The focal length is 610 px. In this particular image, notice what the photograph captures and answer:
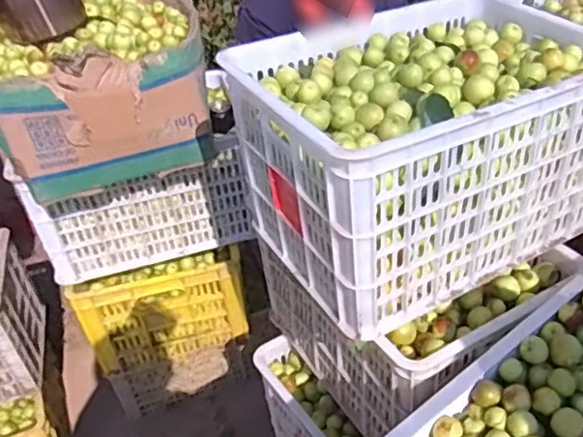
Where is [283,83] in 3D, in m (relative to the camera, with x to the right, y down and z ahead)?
(-0.009, -0.189, 0.869)

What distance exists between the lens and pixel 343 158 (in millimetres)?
619

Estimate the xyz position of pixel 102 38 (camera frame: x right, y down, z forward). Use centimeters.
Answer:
(-37.3, -36.0, 129.6)

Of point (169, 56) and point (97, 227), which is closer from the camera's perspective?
point (169, 56)

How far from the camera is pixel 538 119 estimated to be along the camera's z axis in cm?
71.3

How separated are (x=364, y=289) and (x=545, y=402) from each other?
9.74 inches

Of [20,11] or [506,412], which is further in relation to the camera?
[20,11]

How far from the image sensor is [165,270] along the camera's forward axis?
1.539 m

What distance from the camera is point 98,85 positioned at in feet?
3.500

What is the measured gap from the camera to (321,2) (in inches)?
61.62

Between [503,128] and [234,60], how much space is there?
0.377 meters

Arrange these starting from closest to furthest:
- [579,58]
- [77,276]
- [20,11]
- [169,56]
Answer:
[579,58], [169,56], [20,11], [77,276]

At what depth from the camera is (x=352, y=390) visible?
97.0 cm

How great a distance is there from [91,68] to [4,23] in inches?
15.78

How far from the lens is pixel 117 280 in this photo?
4.986 feet

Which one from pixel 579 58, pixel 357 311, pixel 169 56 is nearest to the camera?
pixel 357 311

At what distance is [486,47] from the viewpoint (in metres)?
0.882

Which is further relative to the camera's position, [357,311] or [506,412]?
[357,311]

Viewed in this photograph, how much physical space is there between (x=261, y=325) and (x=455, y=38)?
902 mm

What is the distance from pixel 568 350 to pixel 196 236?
94.8 cm

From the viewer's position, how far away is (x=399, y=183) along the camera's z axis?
654mm

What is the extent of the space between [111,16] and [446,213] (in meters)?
0.951

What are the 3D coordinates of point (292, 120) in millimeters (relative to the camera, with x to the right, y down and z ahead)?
(2, -113, 714)
